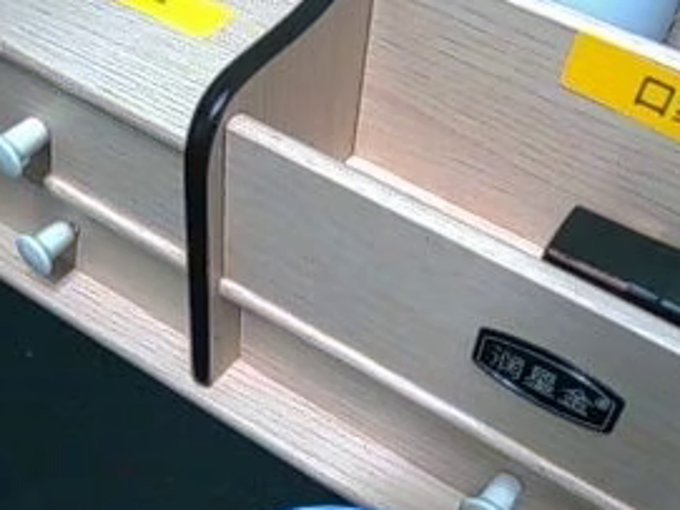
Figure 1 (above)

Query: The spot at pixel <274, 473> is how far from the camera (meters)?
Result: 0.246
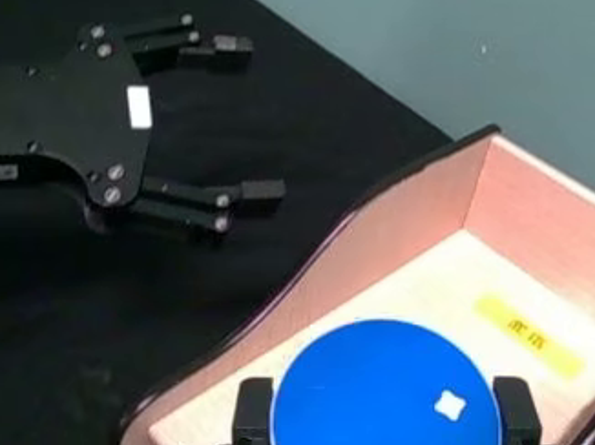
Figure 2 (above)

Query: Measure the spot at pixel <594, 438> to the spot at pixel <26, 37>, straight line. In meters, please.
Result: 0.551
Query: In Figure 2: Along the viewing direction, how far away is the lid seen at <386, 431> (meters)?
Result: 0.155
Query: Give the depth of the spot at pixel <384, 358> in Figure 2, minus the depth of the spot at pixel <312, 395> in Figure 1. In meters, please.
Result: -0.086
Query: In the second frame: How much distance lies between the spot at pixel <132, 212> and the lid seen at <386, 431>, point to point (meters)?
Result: 0.159
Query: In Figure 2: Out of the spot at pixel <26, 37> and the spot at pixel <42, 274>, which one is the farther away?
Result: spot at pixel <26, 37>
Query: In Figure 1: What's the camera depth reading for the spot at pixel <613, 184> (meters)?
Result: 0.224
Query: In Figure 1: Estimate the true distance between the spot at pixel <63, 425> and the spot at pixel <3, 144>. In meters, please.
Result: 0.073
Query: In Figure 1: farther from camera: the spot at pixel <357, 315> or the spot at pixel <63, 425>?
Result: spot at pixel <63, 425>
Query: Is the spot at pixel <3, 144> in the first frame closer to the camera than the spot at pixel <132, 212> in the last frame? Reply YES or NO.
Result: YES.
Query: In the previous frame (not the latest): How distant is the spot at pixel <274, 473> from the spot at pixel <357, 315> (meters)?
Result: 0.058
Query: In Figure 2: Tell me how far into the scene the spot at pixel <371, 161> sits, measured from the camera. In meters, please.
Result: 0.526
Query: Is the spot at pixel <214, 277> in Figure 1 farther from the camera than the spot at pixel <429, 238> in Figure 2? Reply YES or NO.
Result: NO.
